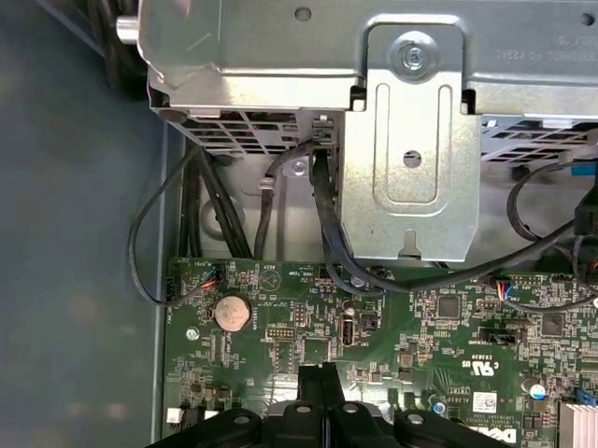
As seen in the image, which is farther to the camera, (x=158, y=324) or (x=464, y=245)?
(x=158, y=324)

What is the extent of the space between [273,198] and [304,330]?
8.1cm

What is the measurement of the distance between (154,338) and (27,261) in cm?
11.2

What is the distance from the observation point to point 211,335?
215mm

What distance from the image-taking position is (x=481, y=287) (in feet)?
0.69

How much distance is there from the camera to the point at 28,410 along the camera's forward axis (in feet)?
0.37

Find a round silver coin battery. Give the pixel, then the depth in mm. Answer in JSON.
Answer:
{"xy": [232, 313], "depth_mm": 209}

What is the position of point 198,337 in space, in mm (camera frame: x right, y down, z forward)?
(-57, 64, 216)

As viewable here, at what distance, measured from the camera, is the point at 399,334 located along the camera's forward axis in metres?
0.21

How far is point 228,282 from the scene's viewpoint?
0.21 meters

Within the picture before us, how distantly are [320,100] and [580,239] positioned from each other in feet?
0.55

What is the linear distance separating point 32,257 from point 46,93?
0.05 metres

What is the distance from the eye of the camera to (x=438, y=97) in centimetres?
13.0

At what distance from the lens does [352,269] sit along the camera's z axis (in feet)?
0.51

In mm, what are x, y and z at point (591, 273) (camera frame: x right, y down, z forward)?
(162, 25, 202)

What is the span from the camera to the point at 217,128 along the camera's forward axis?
0.551 feet

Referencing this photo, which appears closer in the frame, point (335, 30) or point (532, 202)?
point (335, 30)

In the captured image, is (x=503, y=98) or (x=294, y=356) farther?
(x=294, y=356)
